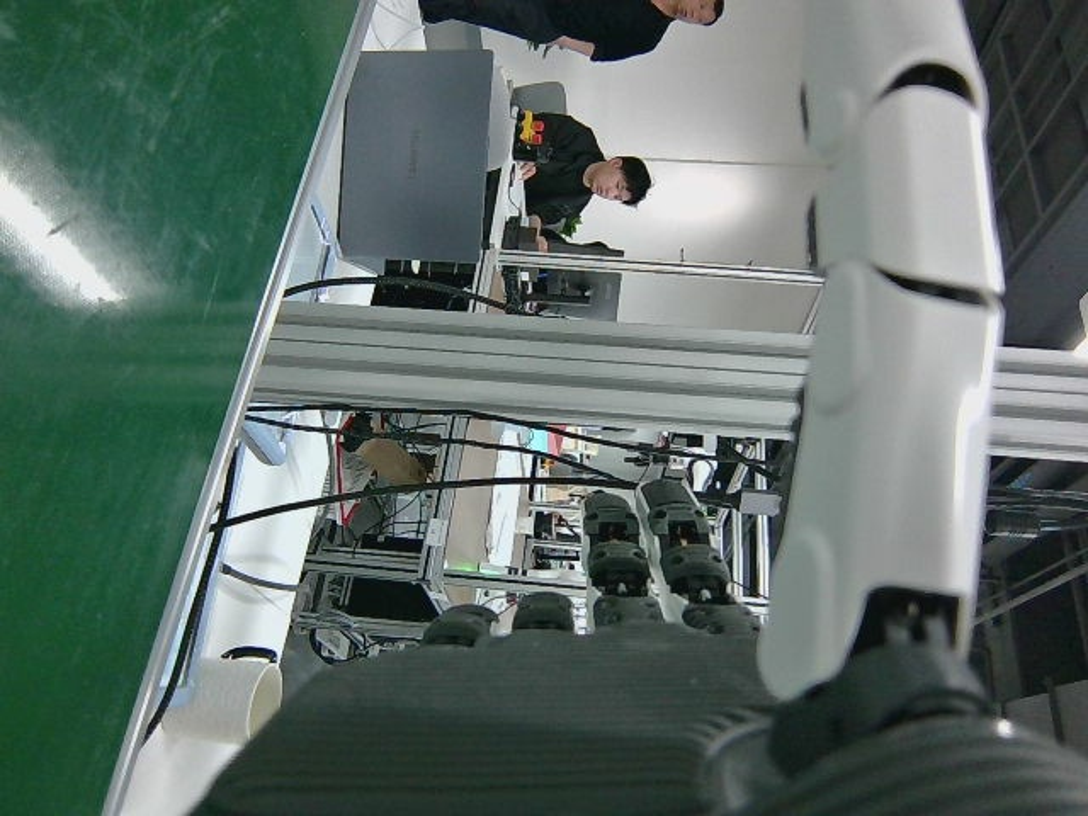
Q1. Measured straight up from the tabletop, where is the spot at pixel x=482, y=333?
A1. Its height is 7.2 cm.

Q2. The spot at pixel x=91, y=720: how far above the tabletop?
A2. Its height is 0.0 cm.

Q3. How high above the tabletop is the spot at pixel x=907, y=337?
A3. Its height is 17.6 cm.

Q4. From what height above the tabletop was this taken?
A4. It's 14.9 cm up.

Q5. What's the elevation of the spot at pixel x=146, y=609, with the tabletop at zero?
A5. It's 0.0 cm up.

